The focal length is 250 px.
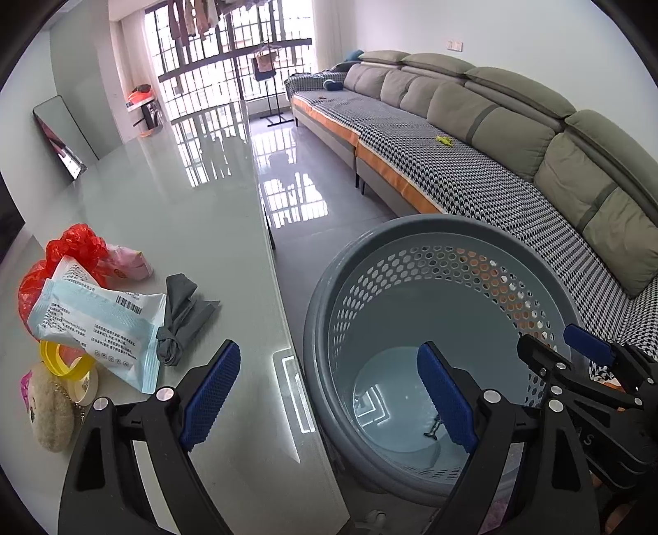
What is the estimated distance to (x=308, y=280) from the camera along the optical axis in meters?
1.14

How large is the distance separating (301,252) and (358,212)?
44.7 cm

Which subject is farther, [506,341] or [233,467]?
[506,341]

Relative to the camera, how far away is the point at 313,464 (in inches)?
3.95

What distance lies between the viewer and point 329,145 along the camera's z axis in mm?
1697

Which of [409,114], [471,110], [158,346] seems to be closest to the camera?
[158,346]

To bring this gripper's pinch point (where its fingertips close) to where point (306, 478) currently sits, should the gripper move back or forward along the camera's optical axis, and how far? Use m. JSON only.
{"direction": "back", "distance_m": 0.035}

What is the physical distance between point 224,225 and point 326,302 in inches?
4.91

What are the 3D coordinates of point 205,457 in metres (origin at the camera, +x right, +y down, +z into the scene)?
(-0.068, 0.100, 0.100)

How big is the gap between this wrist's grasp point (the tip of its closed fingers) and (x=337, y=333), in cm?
10.2

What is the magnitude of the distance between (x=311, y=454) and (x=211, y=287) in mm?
135

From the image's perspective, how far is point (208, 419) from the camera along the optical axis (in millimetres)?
73

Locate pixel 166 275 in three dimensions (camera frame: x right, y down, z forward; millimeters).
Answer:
(-142, 0, 187)

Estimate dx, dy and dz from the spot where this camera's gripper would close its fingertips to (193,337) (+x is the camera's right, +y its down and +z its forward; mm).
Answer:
(-89, 6, 15)

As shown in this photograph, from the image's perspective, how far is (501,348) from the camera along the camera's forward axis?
259mm

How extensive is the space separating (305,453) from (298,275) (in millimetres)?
1070

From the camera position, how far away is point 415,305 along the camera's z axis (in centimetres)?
32.3

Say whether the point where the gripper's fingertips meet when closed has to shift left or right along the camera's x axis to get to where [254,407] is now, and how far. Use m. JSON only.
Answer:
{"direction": "left", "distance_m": 0.041}

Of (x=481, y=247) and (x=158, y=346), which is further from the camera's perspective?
(x=481, y=247)

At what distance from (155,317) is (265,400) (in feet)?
0.32

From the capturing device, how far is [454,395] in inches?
2.85

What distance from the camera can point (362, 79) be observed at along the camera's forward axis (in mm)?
1845

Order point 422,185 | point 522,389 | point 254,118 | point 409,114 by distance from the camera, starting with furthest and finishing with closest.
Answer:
point 254,118 → point 409,114 → point 422,185 → point 522,389

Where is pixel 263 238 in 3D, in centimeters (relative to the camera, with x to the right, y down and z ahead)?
(-5.6, -3.1, 20.6)

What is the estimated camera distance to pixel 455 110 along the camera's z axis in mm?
1060

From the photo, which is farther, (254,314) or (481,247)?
(481,247)

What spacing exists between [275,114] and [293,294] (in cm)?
311.9
